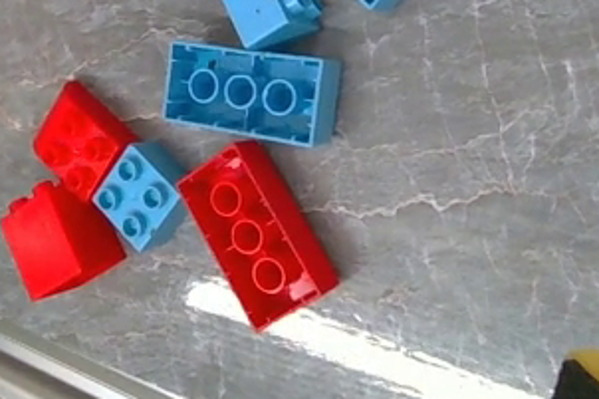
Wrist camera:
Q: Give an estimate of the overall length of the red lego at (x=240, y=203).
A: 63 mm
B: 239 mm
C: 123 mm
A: A
